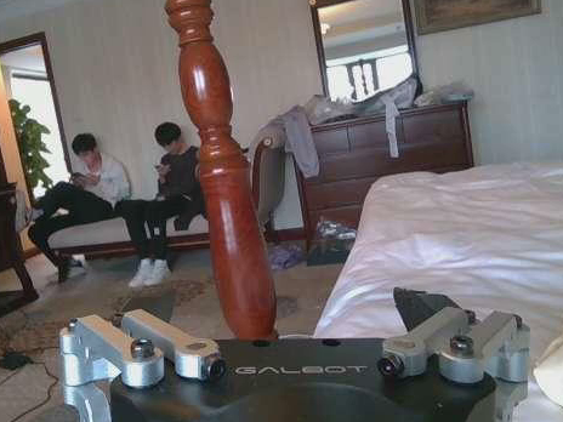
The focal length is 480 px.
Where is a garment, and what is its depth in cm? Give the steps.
Pixel: (84, 206)
Edge pixels: (36, 244), (90, 193)
Size in pixels = sqrt((90 - 36)^2 + (244 - 193)^2) = 74 px
True size ≈ 55.5 cm
Distance = focal length * true size / size in pixels = 480 * 55.5 / 74 = 360.0 cm
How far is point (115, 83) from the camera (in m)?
4.175
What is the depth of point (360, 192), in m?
3.250
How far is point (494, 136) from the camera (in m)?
3.442
